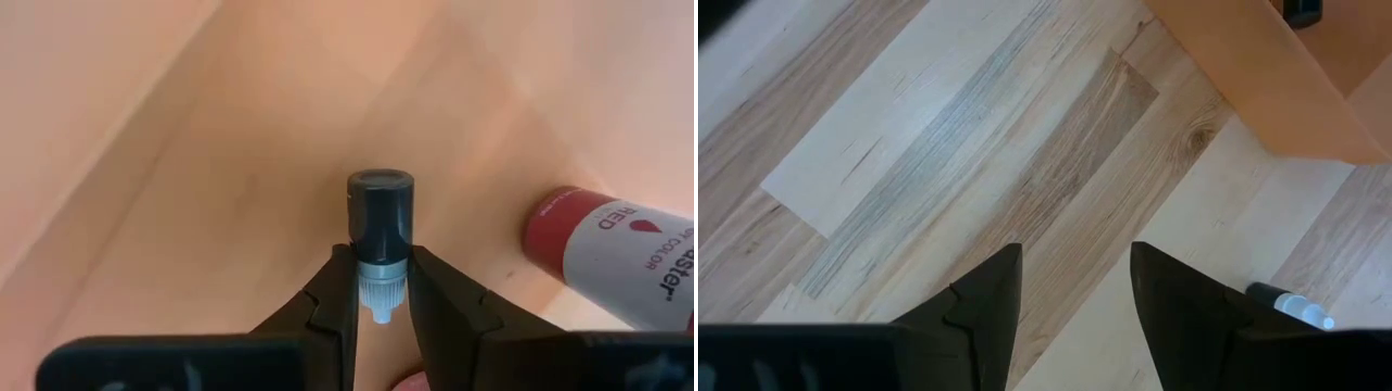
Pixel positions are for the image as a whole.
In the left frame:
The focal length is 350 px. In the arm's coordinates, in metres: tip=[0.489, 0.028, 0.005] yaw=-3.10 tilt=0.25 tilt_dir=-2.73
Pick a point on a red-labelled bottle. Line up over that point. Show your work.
Red-labelled bottle: pixel (618, 260)
Spot straight below the gripper: (382, 258)
Offset right in the picture ≈ 0.066 m
Offset up in the picture ≈ 0.001 m
Picture right, in the arm's axes = (cos(yaw), sin(yaw)) = (cos(-3.10), sin(-3.10)) = (-0.999, -0.042)
Picture up, in the arm's axes = (-sin(yaw), cos(yaw)) = (0.042, -0.999)
Move = offset right * picture right + offset up * picture up = 0.066 * (-0.999, -0.042) + 0.001 * (0.042, -0.999) = (-0.066, -0.004) m
Goal = tip + move = (0.489, 0.028) + (-0.066, -0.004) = (0.423, 0.024) m
Length of the move = sqrt((-0.066)^2 + (-0.004)^2) = 0.066 m
Already lined up (within 0.02 m)? 0.066 >= 0.02, so no
